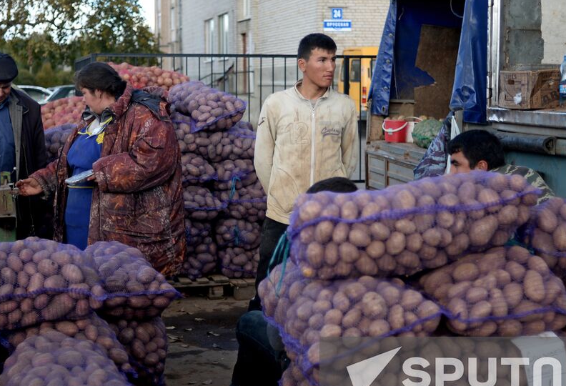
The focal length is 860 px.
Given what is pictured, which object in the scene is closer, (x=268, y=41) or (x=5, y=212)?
(x=5, y=212)

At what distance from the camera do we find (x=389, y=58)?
27.8 feet

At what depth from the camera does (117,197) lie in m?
5.91

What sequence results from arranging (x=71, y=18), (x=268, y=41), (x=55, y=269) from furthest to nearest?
1. (x=268, y=41)
2. (x=71, y=18)
3. (x=55, y=269)

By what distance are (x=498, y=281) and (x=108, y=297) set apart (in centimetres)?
179

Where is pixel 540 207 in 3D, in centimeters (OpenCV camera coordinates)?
(100, 6, 338)

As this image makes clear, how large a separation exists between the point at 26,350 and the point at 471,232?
5.90ft

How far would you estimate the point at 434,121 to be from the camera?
7647mm

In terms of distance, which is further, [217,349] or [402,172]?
[402,172]

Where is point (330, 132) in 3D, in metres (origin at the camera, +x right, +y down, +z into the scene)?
(0.30, -0.39, 5.51)

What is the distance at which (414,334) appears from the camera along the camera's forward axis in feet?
9.94

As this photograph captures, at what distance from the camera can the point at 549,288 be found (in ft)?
10.2

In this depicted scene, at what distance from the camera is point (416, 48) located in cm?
854

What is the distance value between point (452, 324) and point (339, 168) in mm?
2641

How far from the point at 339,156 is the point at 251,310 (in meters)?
1.17

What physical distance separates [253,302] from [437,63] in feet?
13.5

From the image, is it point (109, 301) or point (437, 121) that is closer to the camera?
point (109, 301)

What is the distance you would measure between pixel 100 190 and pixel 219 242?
6.84ft

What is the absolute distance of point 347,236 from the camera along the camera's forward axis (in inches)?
121

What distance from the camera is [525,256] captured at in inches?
127

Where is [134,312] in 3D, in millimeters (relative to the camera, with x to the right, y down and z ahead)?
(-697, 561, 4103)

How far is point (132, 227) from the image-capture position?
6045 millimetres

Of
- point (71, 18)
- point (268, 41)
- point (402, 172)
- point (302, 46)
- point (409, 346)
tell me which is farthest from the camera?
point (268, 41)
